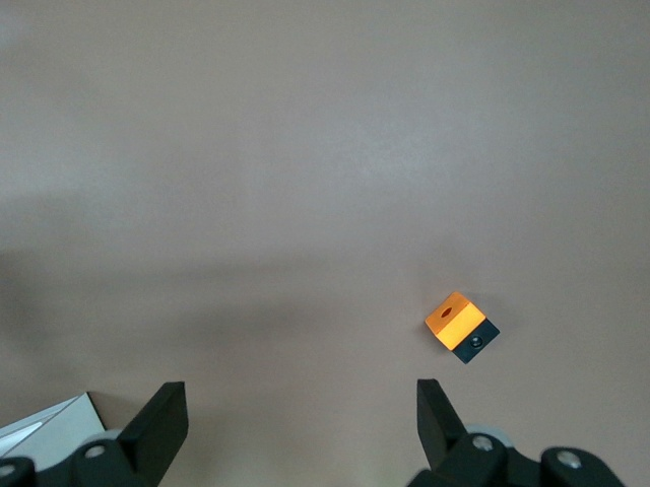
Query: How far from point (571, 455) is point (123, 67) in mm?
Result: 707
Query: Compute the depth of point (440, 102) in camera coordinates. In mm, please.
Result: 599
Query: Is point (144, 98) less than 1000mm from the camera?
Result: yep
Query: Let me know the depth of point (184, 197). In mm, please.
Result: 625
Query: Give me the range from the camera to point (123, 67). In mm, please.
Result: 599
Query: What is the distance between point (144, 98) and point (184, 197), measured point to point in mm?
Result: 162
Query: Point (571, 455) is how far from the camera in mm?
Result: 93
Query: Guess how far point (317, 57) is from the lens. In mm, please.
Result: 593
